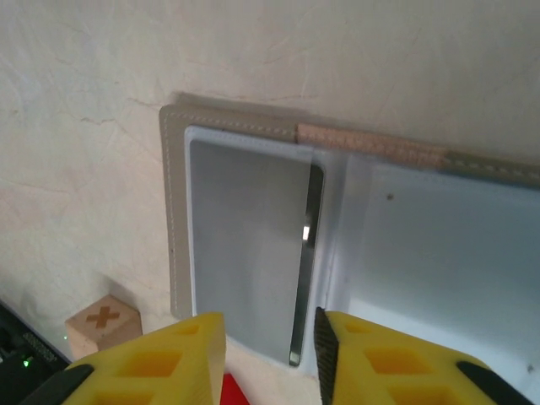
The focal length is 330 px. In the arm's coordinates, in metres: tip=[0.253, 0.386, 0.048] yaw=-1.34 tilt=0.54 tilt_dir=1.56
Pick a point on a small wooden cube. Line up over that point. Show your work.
Small wooden cube: pixel (110, 322)
Spot straight below the gripper: (309, 283)
Gap right in the image: about -0.122 m
Gap up in the image: about -0.063 m
Image right, in the arm's axes = (cos(yaw), sin(yaw)) = (cos(-1.34), sin(-1.34)) = (0.229, -0.973)
Image up, in the arm's axes = (-sin(yaw), cos(yaw)) = (0.973, 0.229)
Move = gap right * image right + gap up * image up = -0.122 * (0.229, -0.973) + (-0.063) * (0.973, 0.229) = (-0.089, 0.104) m
Target = tip + move = (0.253, 0.386) + (-0.089, 0.104) = (0.164, 0.490) m
Distance to move = sqrt((-0.089)^2 + 0.104^2) = 0.137 m
Lined up before moving (within 0.02 m)? 0.137 >= 0.02, so no
